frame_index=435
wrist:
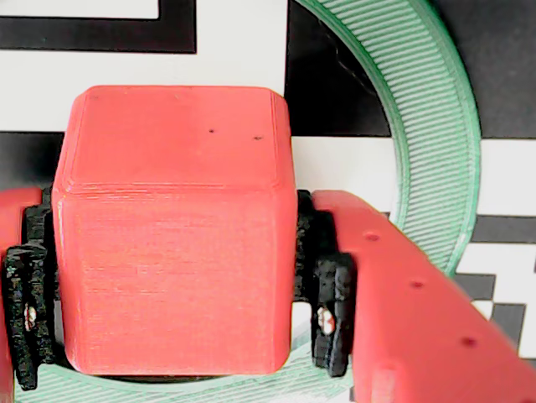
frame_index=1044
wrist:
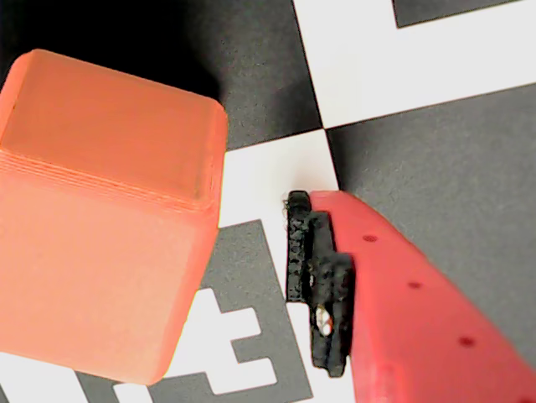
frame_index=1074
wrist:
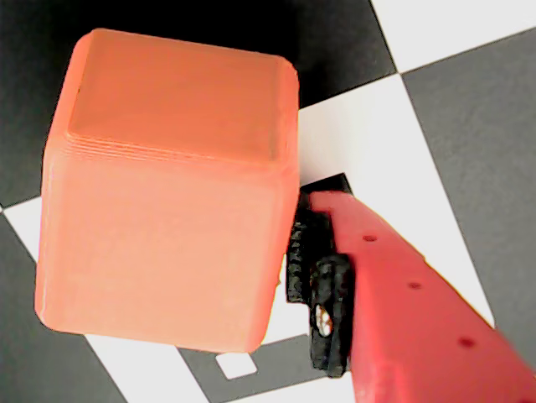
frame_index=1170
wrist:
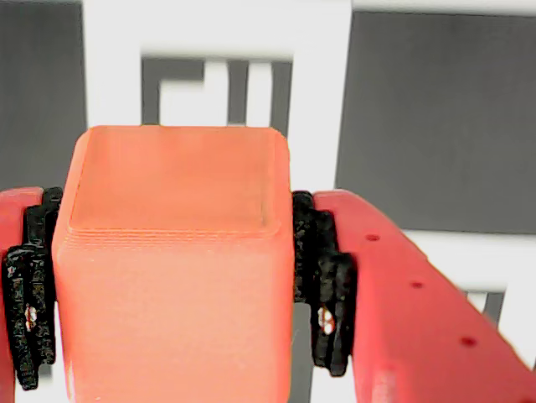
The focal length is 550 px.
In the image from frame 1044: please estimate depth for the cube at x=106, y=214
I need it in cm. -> 4.9 cm
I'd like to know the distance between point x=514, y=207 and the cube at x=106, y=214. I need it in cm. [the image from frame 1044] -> 4.6 cm
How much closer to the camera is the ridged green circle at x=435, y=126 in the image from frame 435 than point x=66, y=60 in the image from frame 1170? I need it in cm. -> 8.0 cm
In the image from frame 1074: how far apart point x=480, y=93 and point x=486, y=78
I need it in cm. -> 0.2 cm
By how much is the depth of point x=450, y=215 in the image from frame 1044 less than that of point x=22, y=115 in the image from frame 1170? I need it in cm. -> 8.1 cm
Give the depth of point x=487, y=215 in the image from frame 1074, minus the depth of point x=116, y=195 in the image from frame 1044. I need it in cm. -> 2.0 cm
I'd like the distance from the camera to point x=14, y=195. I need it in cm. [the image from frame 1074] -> 6.6 cm
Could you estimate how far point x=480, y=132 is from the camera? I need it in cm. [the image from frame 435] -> 6.0 cm
